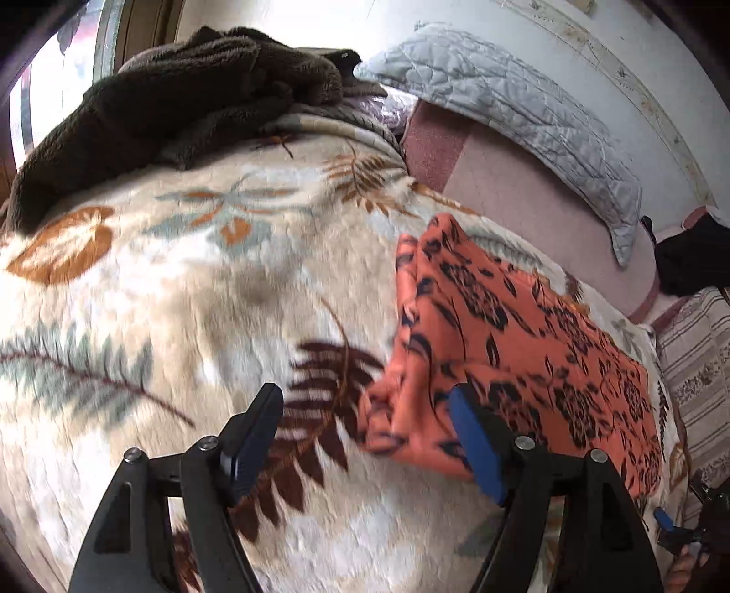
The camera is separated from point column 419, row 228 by 31.9 cm.
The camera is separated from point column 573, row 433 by 18.2 cm.
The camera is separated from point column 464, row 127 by 37.9 cm.
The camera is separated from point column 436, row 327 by 16.7 cm.
